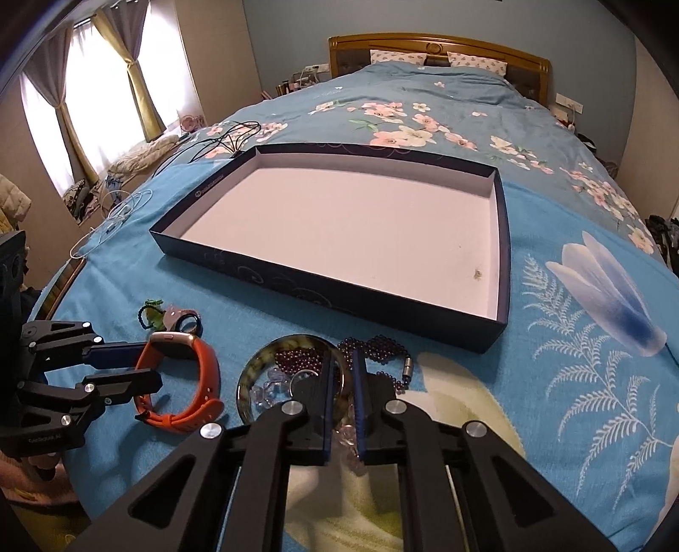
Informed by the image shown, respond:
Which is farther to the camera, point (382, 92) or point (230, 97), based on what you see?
point (230, 97)

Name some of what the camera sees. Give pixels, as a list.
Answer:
- dark bead strand [382,348]
- round bangle [251,382]

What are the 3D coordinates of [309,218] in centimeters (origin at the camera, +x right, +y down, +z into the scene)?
(-2.7, -6.7, 22.1)

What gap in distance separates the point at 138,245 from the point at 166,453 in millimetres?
256

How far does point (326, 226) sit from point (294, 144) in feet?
0.494

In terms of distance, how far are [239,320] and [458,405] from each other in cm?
14.2

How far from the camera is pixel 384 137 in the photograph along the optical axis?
45.3 cm

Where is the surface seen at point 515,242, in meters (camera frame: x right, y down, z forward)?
(0.144, -0.042, 0.177)

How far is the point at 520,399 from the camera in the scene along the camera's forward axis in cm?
10.9

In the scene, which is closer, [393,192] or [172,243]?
[172,243]

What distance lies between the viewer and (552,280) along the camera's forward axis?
0.149 m

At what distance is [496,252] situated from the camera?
0.164m

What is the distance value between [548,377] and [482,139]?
713mm

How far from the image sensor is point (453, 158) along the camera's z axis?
0.714ft

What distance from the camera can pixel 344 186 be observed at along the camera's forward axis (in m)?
0.249

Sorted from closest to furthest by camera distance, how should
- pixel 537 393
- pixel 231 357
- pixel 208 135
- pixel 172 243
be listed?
pixel 537 393, pixel 231 357, pixel 172 243, pixel 208 135

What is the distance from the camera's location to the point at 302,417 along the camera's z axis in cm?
7.4

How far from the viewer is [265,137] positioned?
730 mm
